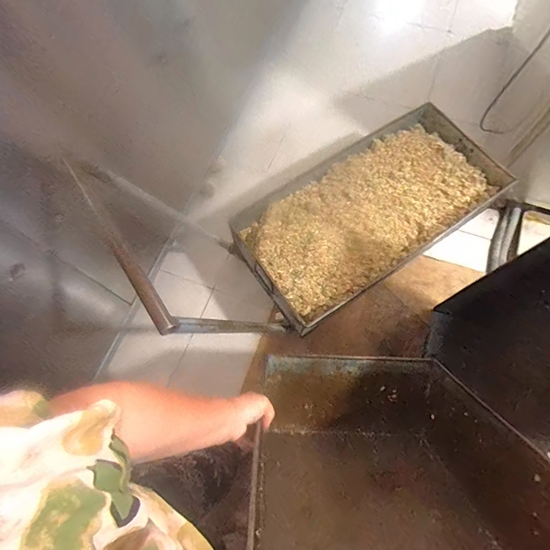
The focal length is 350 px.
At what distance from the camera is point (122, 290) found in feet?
3.681

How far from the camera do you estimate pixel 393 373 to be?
873 mm

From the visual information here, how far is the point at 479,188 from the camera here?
1.273 metres

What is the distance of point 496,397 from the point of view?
1.054 metres

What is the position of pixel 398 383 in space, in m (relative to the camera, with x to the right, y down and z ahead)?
(0.312, 0.273, 0.873)

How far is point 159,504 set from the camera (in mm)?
378

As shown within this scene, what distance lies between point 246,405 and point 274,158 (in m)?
1.469

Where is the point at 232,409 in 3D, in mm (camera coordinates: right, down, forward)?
(-65, 206, 530)

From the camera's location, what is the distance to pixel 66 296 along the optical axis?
3.305ft

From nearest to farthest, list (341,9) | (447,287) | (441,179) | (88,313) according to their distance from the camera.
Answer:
(88,313) → (441,179) → (447,287) → (341,9)

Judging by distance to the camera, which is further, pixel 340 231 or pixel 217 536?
pixel 340 231

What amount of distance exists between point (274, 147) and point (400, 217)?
79.9 cm

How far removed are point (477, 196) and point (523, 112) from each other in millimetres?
443

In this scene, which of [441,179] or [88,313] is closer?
[88,313]

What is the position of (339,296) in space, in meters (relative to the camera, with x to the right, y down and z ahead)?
(0.207, 0.069, 1.103)

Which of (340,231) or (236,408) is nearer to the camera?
(236,408)

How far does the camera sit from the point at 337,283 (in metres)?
1.137

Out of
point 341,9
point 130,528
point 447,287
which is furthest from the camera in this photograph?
point 341,9

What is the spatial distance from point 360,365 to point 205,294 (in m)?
0.771

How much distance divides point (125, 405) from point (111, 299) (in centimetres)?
81.6

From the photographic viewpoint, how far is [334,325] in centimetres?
138.7

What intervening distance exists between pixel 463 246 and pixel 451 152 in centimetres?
50.8

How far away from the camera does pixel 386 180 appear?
52.09 inches
